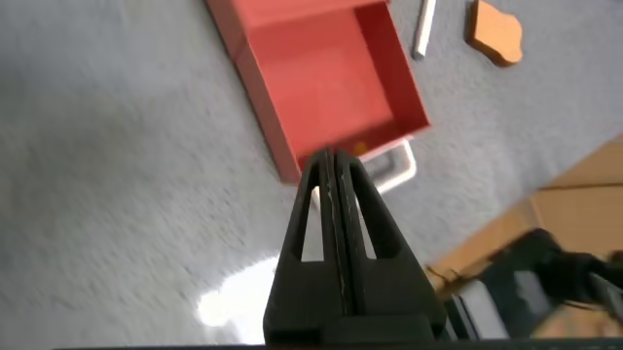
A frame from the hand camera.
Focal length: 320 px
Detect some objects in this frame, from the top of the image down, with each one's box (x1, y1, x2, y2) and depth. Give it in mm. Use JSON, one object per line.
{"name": "red plastic box", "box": [206, 0, 429, 184], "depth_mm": 406}
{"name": "white marker", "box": [414, 0, 436, 57], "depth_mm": 478}
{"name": "orange sponge", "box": [466, 0, 523, 66], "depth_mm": 536}
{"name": "cardboard box", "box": [427, 135, 623, 337], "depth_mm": 1526}

